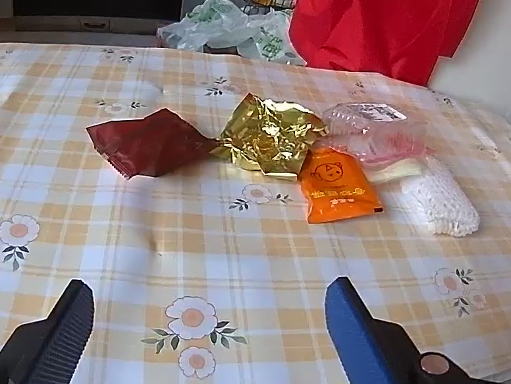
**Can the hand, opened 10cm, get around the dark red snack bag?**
Yes

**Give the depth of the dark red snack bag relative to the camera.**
Around 38.8cm

